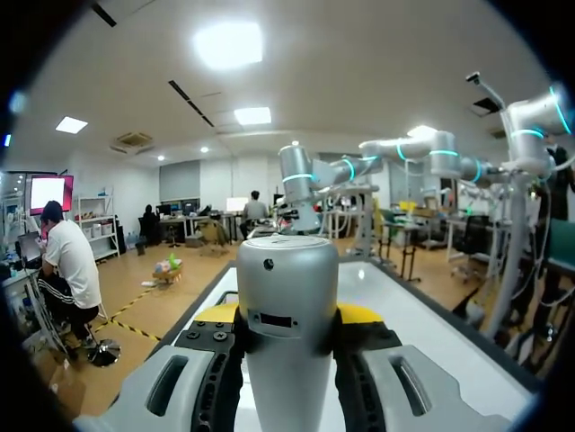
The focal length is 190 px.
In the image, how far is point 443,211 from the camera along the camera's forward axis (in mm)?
3487

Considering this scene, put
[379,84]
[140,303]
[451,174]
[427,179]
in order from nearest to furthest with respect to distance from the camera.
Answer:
[451,174] < [140,303] < [379,84] < [427,179]

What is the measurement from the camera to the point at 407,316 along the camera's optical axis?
35.0 centimetres

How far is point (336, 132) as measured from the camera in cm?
396.1

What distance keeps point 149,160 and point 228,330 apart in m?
5.986

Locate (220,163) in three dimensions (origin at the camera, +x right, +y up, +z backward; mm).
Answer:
(-2016, 1670, -4916)

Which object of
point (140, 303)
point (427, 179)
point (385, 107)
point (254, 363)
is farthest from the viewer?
point (427, 179)

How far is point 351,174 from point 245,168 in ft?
15.090

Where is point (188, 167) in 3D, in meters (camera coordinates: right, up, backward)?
(-3.067, 1.618, -4.860)

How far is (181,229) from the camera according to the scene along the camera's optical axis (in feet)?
15.352

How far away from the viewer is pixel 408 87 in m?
1.783

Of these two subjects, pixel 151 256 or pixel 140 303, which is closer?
pixel 140 303

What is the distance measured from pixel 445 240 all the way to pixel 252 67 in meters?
4.849

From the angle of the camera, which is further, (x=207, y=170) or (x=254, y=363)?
(x=207, y=170)

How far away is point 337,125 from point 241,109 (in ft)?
6.527

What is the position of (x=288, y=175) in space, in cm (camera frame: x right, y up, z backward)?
(-1.1, 15.1, -60.4)

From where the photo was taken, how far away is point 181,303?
1728mm

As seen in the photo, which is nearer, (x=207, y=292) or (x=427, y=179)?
(x=207, y=292)

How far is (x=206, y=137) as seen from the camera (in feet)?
12.034

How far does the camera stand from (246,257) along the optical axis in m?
0.079

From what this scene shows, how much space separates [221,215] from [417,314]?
15.779 feet

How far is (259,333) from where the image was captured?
75 mm

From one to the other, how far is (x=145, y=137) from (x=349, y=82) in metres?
3.913
